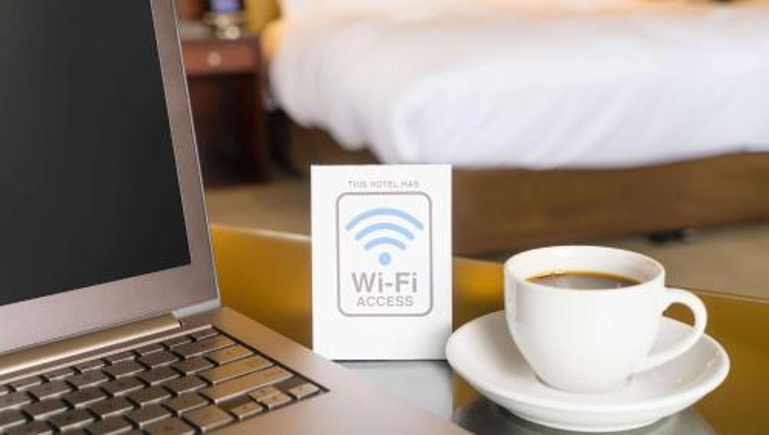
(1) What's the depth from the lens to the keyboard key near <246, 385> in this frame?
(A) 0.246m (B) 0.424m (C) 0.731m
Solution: (C) 0.731m
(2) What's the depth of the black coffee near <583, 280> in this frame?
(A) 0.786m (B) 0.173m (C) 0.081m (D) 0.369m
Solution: (A) 0.786m
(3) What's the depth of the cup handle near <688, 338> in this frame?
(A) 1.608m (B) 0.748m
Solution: (B) 0.748m
